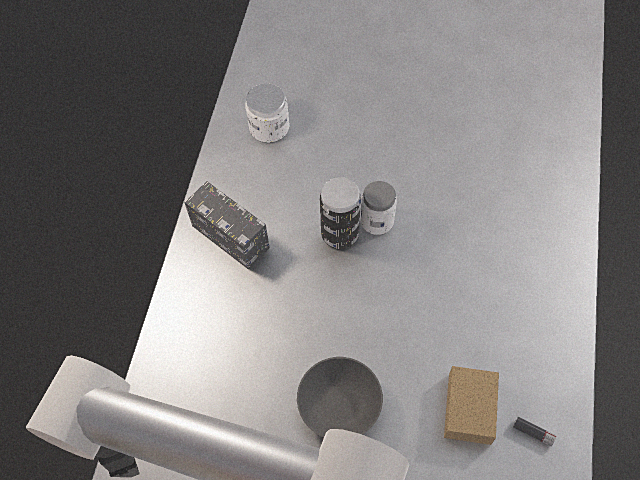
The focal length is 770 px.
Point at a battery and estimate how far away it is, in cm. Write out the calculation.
Position in the image: (534, 431)
Opposite edges: (514, 421), (554, 441)
Apparent span = sqrt((554 - 514)^2 + (441 - 421)^2) = 45 px
True span: about 7.3 cm
Distance = focal length * true span / apparent span = 770 * 7.3 / 45 = 124.9 cm
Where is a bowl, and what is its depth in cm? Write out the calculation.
Position in the image: (339, 396)
Opposite edges: (297, 398), (382, 394)
Apparent span = sqrt((382 - 297)^2 + (398 - 394)^2) = 85 px
True span: about 14.7 cm
Distance = focal length * true span / apparent span = 770 * 14.7 / 85 = 133.2 cm
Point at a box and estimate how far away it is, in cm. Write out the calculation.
Position in the image: (472, 405)
Opposite edges: (469, 441), (475, 369)
Apparent span = sqrt((475 - 469)^2 + (441 - 369)^2) = 72 px
True span: about 12.3 cm
Distance = focal length * true span / apparent span = 770 * 12.3 / 72 = 131.5 cm
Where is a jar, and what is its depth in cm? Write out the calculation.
Position in the image: (340, 212)
Opposite edges: (320, 213), (359, 213)
Apparent span = 359 - 320 = 39 px
True span: about 7.1 cm
Distance = focal length * true span / apparent span = 770 * 7.1 / 39 = 140.2 cm
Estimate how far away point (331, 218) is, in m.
1.40
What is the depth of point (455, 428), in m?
1.28
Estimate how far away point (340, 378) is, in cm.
137.1
